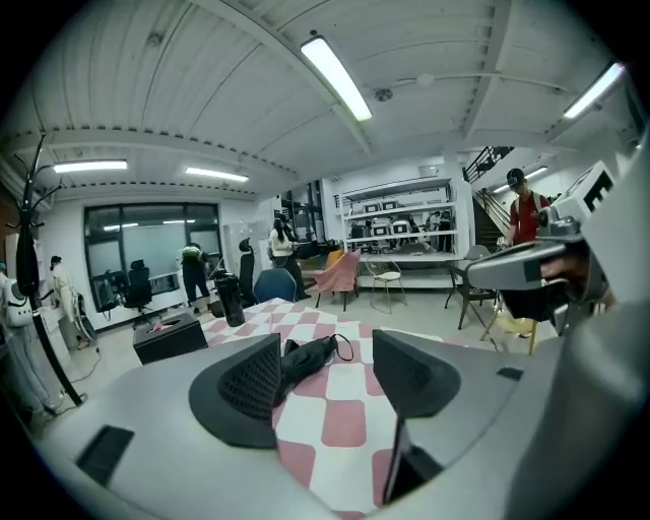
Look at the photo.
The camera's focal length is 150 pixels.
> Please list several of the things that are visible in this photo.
Chairs, shelves, a table, a coat stand, ceiling lights and people
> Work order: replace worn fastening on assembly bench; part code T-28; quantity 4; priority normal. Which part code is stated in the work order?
T-28
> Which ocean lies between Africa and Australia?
The Indian Ocean lies between Africa and Australia.
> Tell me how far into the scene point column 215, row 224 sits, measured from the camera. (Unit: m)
About 3.75m.
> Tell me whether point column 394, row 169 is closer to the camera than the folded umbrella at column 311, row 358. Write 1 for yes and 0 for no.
0
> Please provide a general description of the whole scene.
The photo shows a bright indoor workspace with white walls and a white ceiling fitted with strip lights. A gripper is positioned over a checked table on which a black fabric item with a looped cord lies. Several people, assorted chairs and a white shelving unit are visible in the background.
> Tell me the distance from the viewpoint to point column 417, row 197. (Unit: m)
About 6.75m.
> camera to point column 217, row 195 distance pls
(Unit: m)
About 3.52m.
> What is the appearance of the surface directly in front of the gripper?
A pink-and-white checked tabletop
